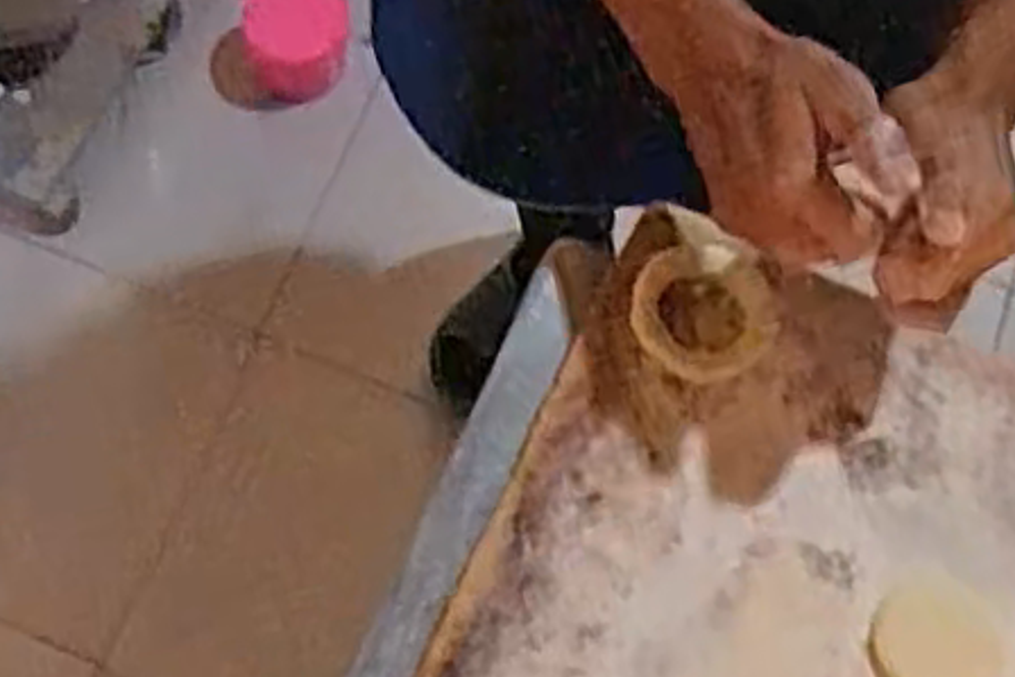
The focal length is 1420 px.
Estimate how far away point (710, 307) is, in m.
0.689
